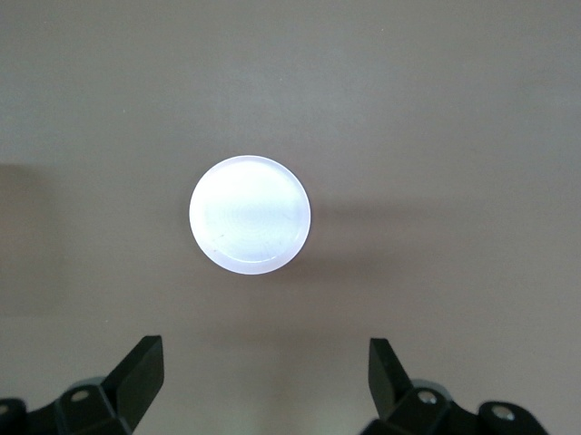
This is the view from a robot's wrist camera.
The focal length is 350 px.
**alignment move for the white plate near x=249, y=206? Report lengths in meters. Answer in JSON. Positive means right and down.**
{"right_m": -0.053, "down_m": -0.035}

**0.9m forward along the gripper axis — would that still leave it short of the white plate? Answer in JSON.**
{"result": false}

